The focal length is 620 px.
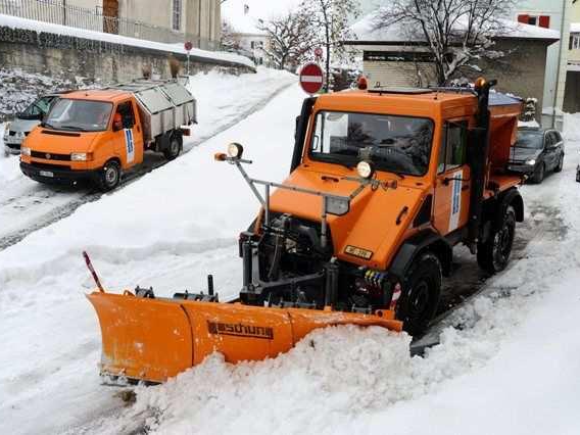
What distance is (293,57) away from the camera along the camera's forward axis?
5997 cm

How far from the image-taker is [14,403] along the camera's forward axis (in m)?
5.69

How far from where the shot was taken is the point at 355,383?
5.05 metres

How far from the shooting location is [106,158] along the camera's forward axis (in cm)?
1307

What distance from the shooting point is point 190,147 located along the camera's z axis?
1784cm

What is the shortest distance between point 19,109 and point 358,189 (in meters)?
15.9

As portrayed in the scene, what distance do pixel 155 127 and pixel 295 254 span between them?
979 cm

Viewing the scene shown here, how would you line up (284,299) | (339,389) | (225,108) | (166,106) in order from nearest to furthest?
(339,389) → (284,299) → (166,106) → (225,108)

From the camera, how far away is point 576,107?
41.0 metres

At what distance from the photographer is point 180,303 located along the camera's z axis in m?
5.43

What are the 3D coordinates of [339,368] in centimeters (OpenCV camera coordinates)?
(41, 124, 510)

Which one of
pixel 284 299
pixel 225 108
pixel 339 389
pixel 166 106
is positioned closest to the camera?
pixel 339 389

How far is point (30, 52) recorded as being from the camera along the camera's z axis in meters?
19.5

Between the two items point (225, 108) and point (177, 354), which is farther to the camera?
point (225, 108)

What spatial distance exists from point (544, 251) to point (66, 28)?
17.7 metres

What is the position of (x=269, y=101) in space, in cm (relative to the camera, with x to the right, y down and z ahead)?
(-90, -498, 2680)

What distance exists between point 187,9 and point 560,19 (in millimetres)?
20968

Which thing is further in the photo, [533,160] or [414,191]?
[533,160]

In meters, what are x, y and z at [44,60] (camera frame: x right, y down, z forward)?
(-7.90, -5.04, 20.14)

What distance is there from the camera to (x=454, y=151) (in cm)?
727

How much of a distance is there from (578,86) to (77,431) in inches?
1678

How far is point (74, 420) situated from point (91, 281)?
3360 mm

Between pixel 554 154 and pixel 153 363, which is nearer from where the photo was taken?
pixel 153 363
